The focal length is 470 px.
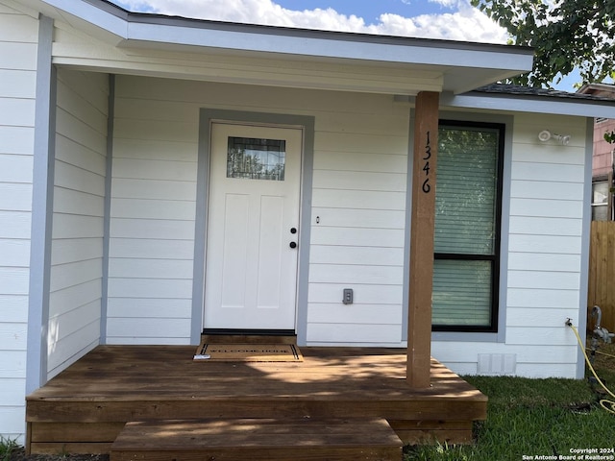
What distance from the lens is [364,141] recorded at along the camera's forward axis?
3.94 m

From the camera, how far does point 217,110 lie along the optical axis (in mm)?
3801

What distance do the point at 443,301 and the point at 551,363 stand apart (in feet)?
3.55

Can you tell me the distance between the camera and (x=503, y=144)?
4.06 meters

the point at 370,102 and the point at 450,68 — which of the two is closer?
the point at 450,68

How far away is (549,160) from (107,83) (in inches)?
146

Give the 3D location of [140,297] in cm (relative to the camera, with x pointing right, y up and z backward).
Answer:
(-132, -53, -375)

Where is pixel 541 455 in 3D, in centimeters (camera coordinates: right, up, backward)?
(131, -126, -265)

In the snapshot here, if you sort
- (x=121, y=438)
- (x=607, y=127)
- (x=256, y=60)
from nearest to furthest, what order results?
(x=121, y=438) < (x=256, y=60) < (x=607, y=127)

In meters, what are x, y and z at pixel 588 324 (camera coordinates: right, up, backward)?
(3.60, -1.20, -6.06)

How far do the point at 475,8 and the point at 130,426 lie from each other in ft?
28.2

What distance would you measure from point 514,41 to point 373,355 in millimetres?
7007

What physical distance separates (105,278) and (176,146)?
118cm

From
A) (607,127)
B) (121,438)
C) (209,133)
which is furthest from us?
(607,127)

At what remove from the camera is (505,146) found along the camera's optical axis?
405 cm

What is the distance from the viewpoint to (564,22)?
724 centimetres

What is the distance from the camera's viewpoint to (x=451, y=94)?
352 centimetres

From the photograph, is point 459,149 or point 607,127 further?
point 607,127

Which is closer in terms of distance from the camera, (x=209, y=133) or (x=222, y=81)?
(x=222, y=81)

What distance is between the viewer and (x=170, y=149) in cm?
377

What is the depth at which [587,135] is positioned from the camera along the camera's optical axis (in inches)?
162

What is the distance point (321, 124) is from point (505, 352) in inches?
98.6

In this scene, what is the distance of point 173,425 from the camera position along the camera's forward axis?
100 inches
